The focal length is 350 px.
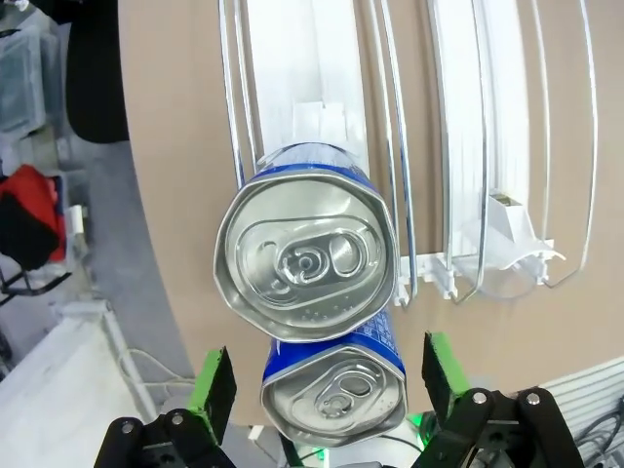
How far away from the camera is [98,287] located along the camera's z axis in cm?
126.8

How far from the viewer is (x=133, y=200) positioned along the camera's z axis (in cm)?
113.5

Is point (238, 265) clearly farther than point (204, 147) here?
No

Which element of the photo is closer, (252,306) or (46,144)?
(252,306)

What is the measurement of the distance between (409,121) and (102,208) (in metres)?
1.258

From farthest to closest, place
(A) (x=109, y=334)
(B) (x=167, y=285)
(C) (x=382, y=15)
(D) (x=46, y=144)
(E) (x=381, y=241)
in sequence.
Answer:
(A) (x=109, y=334), (D) (x=46, y=144), (B) (x=167, y=285), (C) (x=382, y=15), (E) (x=381, y=241)

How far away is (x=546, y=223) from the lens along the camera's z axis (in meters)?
0.235

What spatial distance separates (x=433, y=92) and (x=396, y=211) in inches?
3.25

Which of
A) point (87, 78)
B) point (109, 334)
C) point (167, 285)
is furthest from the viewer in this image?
point (109, 334)

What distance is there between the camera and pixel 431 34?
7.54 inches

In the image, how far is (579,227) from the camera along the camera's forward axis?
234 millimetres

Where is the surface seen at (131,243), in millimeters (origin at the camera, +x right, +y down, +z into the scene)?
(-669, 12, 1192)

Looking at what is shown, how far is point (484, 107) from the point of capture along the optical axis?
0.662ft

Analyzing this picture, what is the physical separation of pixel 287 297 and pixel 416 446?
467mm

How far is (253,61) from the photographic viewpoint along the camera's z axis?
20.0cm

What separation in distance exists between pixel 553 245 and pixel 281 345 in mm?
241

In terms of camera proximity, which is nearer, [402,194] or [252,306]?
[252,306]

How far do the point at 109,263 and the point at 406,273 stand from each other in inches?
51.34

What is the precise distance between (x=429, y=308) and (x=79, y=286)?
148.5cm

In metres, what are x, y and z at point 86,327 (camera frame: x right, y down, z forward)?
(-0.958, 0.370, 1.257)

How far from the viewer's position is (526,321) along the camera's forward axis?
0.871 ft

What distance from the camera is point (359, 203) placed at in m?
0.093

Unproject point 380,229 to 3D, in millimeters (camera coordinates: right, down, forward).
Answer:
(19, -3, 95)
